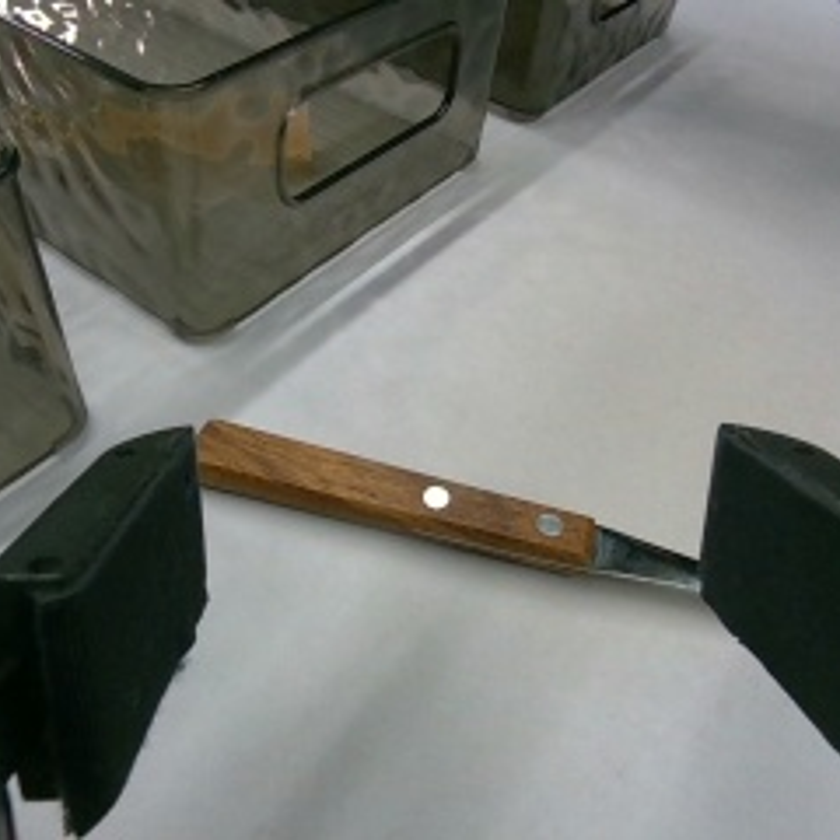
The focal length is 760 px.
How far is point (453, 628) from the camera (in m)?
0.17
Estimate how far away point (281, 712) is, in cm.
15.5
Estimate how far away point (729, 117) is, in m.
0.35
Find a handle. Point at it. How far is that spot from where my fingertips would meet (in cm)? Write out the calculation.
Where the fingertips would meet: at (460, 470), depth ≈ 11.4 cm
Handle: at (257, 463), depth ≈ 18.3 cm
Forward = object depth − fingertip depth = 18.3 − 11.4 = 6.9 cm
Right of the fingertips ≈ -4.3 cm
Down from the fingertips ≈ 0.3 cm
Straight-line distance = √(forward² + right² + down²) = √(6.9² + (-4.3)² + 0.3²) = 8.1 cm
